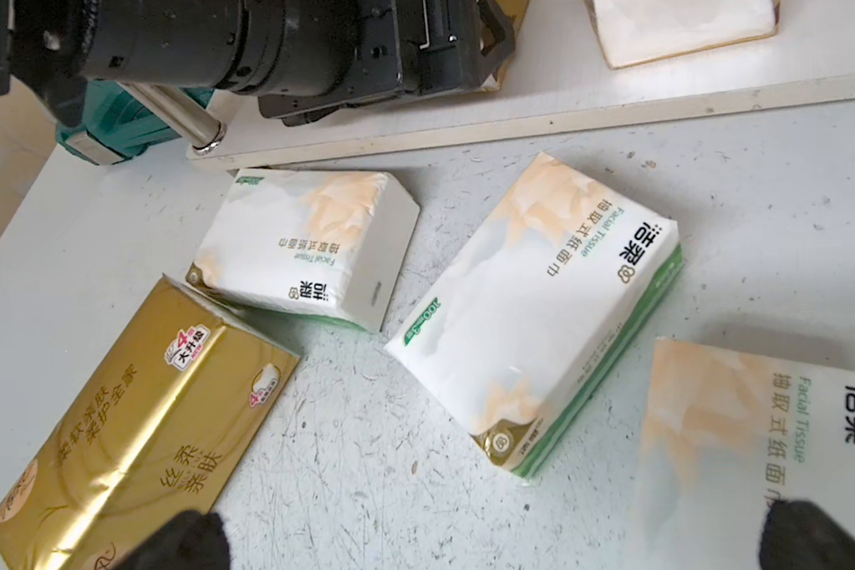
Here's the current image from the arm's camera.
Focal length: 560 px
- If grasping right here misses the gold tissue pack at 137,459, was the gripper too far to the right or left in the camera view?
a) left b) right
- b
- If you stood where the camera is, facing the same way, which way, right or left, would you turn your head to look straight at the gold tissue pack at 137,459?
a) right b) left
- b
- Is the gripper's left side, from the camera's view, the side facing the white tissue pack at 304,243?
a) yes b) no
- a
